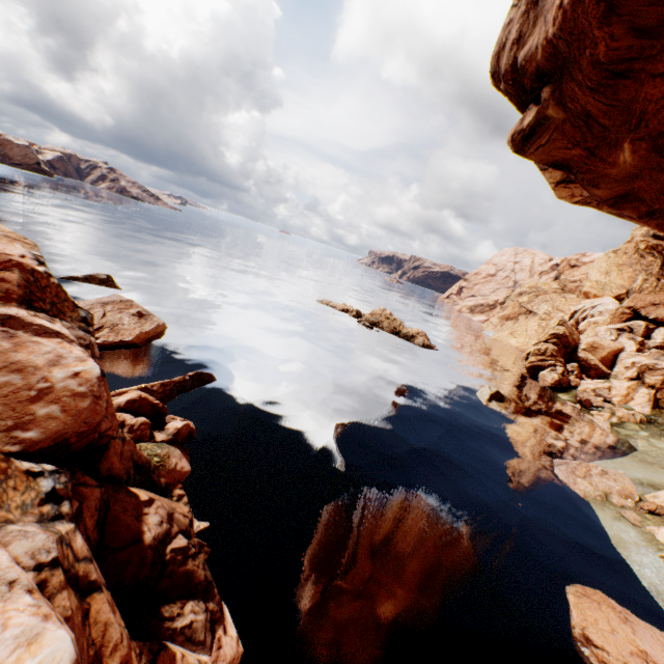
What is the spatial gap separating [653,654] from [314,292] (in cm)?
4910

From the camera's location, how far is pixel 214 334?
23266 mm

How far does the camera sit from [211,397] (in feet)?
51.4

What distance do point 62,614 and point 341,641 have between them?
685 cm

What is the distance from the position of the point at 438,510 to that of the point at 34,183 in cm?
10688

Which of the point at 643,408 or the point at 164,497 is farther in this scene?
the point at 643,408

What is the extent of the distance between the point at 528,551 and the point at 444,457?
5.31 metres

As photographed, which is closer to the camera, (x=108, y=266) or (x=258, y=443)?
(x=258, y=443)

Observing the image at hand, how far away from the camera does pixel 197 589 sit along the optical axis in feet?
23.7

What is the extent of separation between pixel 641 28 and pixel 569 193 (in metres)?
12.6

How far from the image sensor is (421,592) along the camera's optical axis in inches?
376

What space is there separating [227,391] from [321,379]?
22.4 ft

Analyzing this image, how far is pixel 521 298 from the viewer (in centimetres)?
7638

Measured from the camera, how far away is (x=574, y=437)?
2638cm

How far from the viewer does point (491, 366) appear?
4203 cm

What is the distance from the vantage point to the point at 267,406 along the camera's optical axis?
16.5 m

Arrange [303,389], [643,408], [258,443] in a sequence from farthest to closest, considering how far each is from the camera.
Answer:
[643,408]
[303,389]
[258,443]

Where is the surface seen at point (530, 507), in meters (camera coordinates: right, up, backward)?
(9.14, -8.09, -15.28)

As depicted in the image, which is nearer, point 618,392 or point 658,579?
point 658,579

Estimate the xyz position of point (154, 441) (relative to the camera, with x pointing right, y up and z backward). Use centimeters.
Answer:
(-583, -359, -1088)

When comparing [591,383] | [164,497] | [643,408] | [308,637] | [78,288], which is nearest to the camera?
[308,637]

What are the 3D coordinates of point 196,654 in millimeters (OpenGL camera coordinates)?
(-2576, -6129, -6316)

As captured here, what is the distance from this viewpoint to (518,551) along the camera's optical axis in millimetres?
12320
